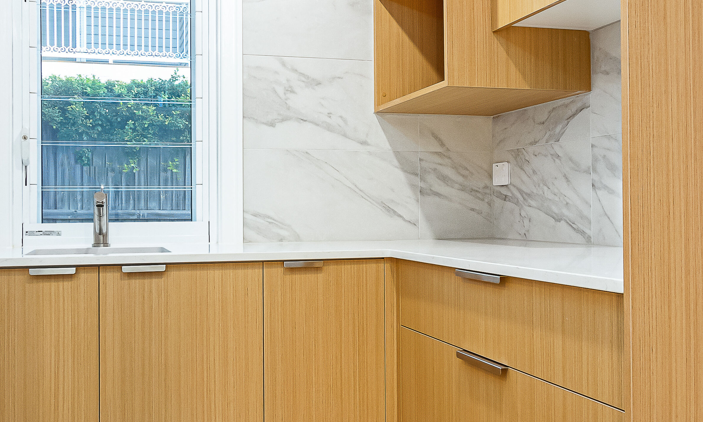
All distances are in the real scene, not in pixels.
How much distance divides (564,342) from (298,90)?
157 centimetres

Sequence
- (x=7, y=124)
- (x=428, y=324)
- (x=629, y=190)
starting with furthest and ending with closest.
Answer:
(x=7, y=124) → (x=428, y=324) → (x=629, y=190)

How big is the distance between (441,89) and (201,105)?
3.00 feet

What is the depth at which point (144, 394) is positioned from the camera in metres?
1.91

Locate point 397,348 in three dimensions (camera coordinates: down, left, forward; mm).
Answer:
(405, -135, 2084)

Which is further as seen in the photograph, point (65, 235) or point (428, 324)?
point (65, 235)

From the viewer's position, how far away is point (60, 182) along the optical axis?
244 centimetres

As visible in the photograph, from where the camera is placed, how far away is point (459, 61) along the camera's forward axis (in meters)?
2.06

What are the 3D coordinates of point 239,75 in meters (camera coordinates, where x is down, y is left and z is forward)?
(-0.47, 0.39, 2.53)

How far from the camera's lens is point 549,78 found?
2104 millimetres

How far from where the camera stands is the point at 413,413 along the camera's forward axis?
1964 mm

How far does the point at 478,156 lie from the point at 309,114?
672 millimetres

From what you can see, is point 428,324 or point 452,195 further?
point 452,195

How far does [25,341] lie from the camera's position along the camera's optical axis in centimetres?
186

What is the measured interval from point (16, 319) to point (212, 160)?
920 mm

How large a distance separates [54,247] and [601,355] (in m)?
1.87

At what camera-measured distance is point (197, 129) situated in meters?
2.57

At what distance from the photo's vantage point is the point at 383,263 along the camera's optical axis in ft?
6.87

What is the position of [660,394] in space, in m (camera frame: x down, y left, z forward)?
(0.28, -0.48, 1.09)

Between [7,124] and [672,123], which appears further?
[7,124]

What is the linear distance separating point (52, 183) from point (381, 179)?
114 cm

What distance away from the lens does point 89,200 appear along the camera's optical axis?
2466 mm

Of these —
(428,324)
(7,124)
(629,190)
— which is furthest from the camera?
(7,124)
